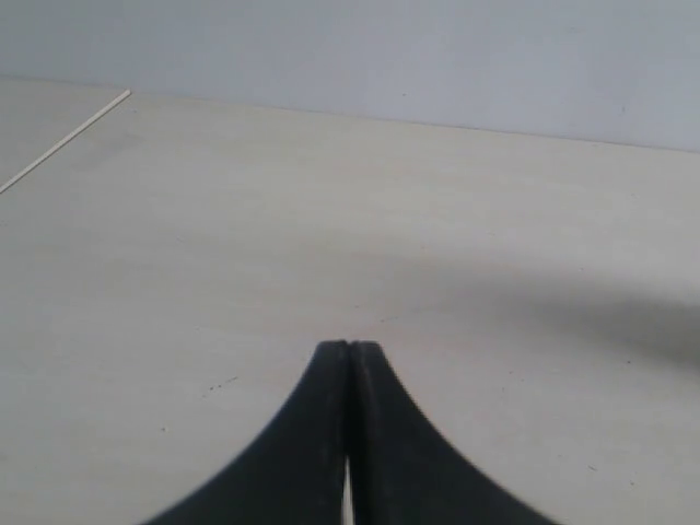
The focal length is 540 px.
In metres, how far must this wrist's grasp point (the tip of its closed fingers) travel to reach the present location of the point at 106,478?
0.22

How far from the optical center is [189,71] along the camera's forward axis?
0.65 m

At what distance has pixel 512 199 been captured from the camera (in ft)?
1.72

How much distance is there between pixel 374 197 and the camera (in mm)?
513

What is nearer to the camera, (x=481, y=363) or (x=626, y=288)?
(x=481, y=363)

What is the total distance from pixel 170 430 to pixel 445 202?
31.8cm

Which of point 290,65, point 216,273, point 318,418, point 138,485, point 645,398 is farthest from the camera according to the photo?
point 290,65

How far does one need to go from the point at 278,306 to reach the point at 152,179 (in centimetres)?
21.7

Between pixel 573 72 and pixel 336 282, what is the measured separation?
389 millimetres

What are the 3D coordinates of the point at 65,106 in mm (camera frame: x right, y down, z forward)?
(-332, -154, 638)

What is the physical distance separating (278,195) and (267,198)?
1.1 cm

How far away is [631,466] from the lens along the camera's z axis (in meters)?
0.29

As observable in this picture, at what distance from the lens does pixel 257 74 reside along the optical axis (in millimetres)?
643

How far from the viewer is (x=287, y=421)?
8.2 cm

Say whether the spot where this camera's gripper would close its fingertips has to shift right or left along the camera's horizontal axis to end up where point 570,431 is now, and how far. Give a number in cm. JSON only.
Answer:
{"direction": "right", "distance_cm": 12.6}

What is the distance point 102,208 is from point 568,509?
41.1 centimetres

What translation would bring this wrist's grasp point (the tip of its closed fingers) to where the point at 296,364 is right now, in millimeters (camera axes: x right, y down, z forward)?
(-34, 48, 219)

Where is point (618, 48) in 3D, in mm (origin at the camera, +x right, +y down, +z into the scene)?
(289, -203, 581)

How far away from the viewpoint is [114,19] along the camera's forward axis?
626 mm

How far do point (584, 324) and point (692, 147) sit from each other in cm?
38.2

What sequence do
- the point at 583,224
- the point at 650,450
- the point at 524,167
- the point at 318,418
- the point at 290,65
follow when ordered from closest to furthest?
the point at 318,418
the point at 650,450
the point at 583,224
the point at 524,167
the point at 290,65

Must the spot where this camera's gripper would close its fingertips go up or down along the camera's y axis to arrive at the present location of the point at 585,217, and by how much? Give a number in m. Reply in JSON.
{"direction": "up", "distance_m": 0.052}

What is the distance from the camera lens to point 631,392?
0.34 m

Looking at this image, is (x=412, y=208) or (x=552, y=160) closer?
(x=412, y=208)

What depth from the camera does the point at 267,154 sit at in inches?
22.49

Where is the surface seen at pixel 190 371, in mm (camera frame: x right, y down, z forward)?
(-96, 81, 331)
